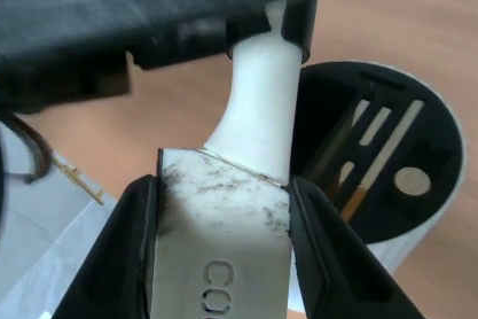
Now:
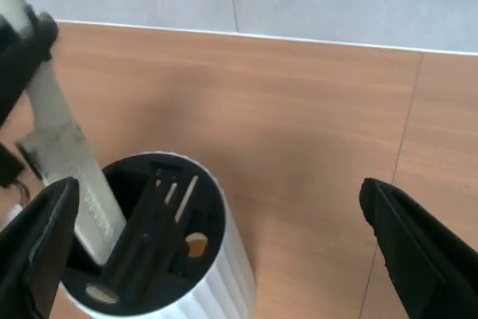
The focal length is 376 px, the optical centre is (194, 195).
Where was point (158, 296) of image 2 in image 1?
[362, 230]
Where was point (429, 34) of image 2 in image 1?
out of view
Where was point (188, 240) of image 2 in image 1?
[401, 174]
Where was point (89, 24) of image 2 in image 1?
out of view
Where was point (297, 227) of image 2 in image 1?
[462, 195]
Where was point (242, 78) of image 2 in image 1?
[418, 9]
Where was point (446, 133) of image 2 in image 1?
out of view
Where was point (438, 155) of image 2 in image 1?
out of view
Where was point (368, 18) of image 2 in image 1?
out of view
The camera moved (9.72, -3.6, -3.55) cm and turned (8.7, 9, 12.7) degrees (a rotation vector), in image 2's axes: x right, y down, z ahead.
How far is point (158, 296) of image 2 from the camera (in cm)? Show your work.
In image 1: (362, 230)
Lens distortion: small
Corrected for the turn = (362, 230) rotated by (-8.7, -9, -12.7) degrees = (307, 254)
Shift in x = 307 - 158 = 149 px
Pixels from centre = 307 - 194 = 113 px
Depth = (focal length × move right - pixels from centre × move ahead) / shift = (376 × 9.72 - 113 × (-3.55)) / 149 = (3654.72 - (-401.15)) / 149 = 4055.87 / 149 = 27.2 cm
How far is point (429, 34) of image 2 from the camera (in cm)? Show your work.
In image 1: out of view, so can't triangulate
Depth by eye ≈ 59.6 cm
